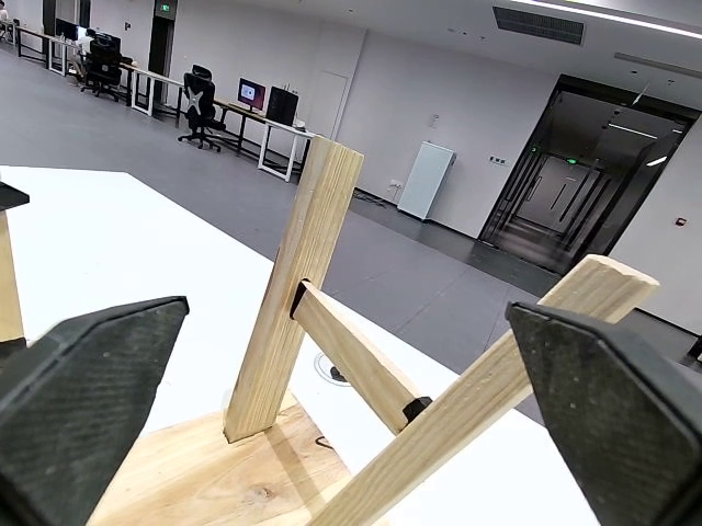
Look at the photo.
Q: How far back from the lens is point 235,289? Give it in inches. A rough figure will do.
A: 18 in
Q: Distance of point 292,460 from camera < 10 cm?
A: no
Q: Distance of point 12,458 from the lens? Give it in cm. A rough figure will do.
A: 4 cm
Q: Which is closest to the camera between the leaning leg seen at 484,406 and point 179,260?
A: the leaning leg seen at 484,406
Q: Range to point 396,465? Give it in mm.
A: 150 mm
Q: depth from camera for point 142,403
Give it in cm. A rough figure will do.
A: 7 cm
